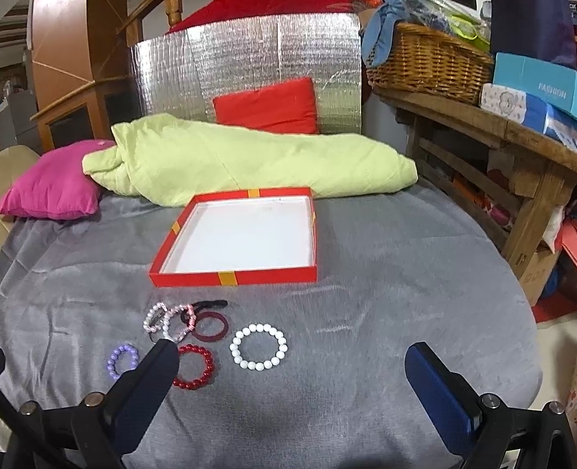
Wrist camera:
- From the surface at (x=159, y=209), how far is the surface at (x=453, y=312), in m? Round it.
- 0.67 m
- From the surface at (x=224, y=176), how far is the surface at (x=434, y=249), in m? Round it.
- 0.47 m
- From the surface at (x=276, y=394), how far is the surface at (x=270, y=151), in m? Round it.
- 0.51 m
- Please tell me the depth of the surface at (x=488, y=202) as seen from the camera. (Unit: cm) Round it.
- 73 cm
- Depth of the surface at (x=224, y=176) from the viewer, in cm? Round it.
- 60 cm
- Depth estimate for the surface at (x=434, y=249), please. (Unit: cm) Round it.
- 43 cm
